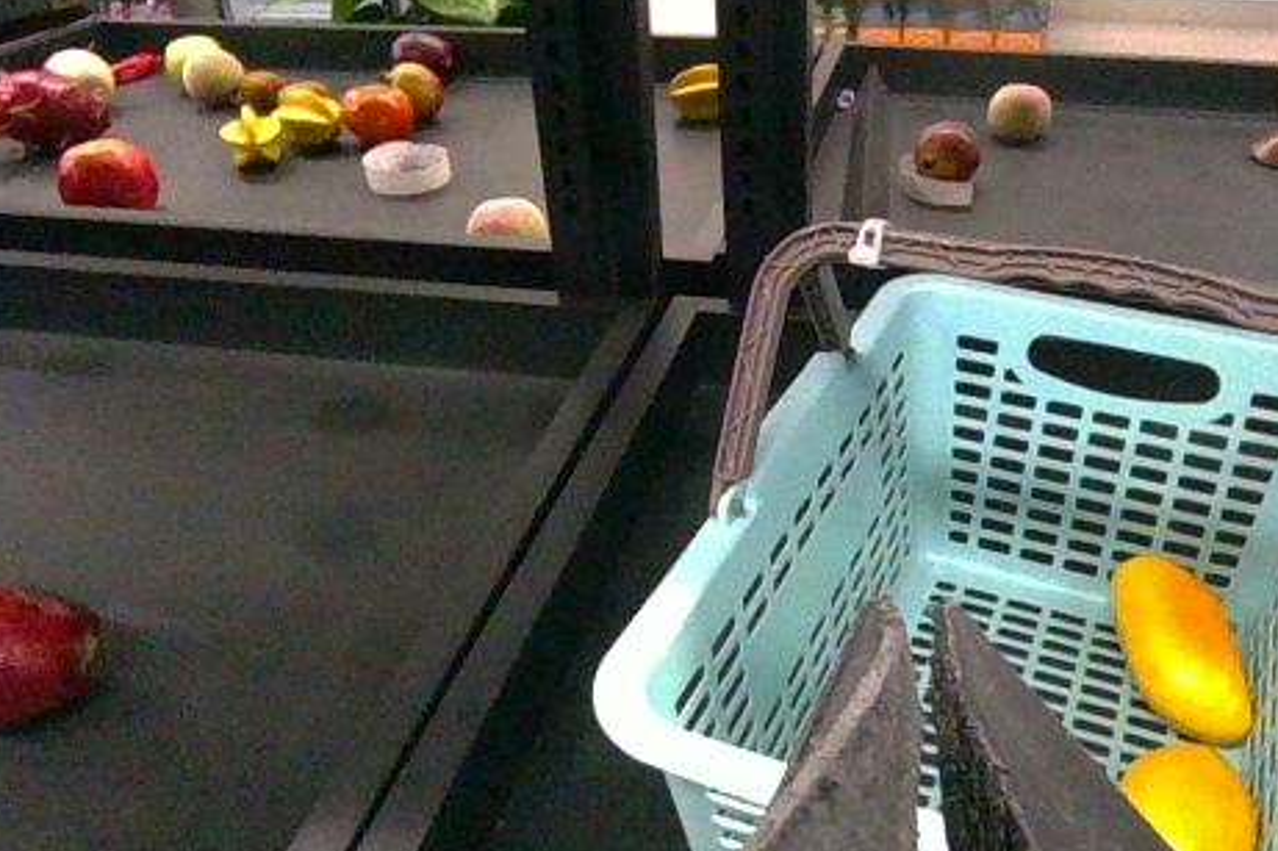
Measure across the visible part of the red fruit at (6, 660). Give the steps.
True size ≈ 7.7 cm
Edges: (6, 586), (6, 730)
Size in pixels = 730 − 586 = 144 px
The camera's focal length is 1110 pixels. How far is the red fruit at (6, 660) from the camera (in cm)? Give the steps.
Distance from the camera = focal length × true size ÷ size in pixels = 1110 × 7.7 ÷ 144 = 59.4 cm
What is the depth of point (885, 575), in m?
0.649
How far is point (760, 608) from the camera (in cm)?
48.5
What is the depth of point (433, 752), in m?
0.517
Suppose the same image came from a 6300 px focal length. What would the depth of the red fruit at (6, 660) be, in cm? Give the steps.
Distance from the camera = focal length × true size ÷ size in pixels = 6300 × 7.7 ÷ 144 = 336.9 cm
